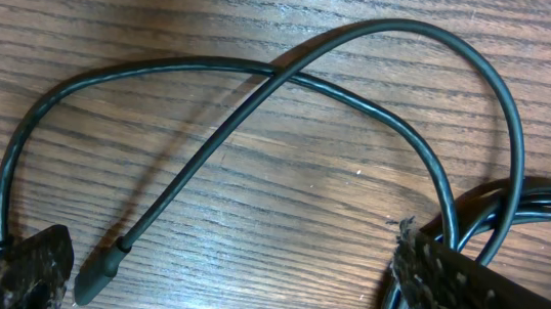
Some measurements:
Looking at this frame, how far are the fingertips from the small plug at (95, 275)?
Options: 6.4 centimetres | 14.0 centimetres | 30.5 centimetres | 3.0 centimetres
6.4 centimetres

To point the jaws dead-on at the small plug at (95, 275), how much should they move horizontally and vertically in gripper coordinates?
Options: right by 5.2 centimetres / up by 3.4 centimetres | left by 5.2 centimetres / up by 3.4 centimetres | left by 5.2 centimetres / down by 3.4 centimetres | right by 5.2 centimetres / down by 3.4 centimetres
left by 5.2 centimetres / down by 3.4 centimetres

